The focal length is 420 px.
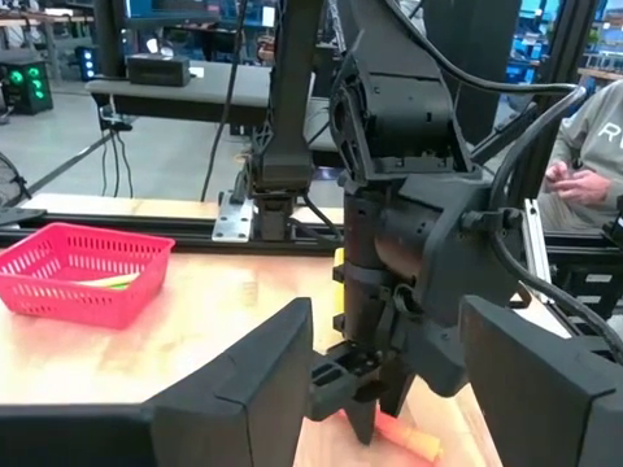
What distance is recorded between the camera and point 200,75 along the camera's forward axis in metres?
1.03

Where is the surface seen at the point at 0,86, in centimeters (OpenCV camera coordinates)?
(-268.3, -127.7, 382.3)

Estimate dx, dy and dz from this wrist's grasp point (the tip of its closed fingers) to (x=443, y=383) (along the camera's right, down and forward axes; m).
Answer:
(0.057, 0.066, 0.126)

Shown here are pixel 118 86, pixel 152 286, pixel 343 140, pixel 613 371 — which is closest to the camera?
pixel 613 371

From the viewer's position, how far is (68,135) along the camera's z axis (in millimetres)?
3600

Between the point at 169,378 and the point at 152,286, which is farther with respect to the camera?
the point at 152,286

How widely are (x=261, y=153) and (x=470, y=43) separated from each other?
3.76 m

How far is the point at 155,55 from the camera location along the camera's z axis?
3.009 feet

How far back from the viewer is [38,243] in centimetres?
49.6

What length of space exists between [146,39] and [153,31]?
0.03 metres

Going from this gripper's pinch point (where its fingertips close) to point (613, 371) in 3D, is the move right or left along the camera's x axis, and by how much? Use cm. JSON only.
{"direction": "right", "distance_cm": 2.8}

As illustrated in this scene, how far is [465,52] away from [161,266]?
3.89 metres

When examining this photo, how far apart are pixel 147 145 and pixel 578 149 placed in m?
3.10

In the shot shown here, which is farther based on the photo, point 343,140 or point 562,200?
point 562,200

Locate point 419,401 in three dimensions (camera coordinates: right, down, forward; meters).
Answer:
(0.101, 0.156, 0.380)

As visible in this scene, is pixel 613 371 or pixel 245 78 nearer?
pixel 613 371

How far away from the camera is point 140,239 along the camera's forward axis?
1.679ft

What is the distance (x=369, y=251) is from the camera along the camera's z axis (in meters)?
0.26

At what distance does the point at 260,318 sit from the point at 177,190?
2422 mm

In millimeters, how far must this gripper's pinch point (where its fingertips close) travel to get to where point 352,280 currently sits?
175

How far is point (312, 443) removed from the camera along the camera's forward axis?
33.8cm

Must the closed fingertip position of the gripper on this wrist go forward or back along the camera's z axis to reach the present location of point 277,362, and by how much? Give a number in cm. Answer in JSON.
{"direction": "back", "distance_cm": 3.7}

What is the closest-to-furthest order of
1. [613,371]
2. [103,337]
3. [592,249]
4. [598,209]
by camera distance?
[613,371]
[103,337]
[592,249]
[598,209]

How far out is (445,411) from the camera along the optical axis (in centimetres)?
37.1

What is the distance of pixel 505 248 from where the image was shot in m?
0.20

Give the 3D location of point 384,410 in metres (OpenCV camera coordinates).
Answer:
(0.059, 0.142, 0.331)

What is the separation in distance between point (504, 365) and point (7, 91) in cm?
479.9
